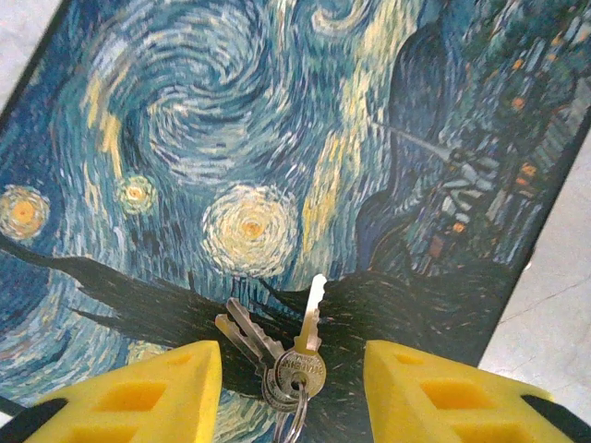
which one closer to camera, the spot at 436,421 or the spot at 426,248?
the spot at 436,421

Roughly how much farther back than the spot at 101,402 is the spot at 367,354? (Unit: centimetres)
2.7 centimeters

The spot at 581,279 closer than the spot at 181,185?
nope

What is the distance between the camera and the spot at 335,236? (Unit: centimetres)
12.3 centimeters

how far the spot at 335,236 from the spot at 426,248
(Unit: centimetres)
3.1 centimeters

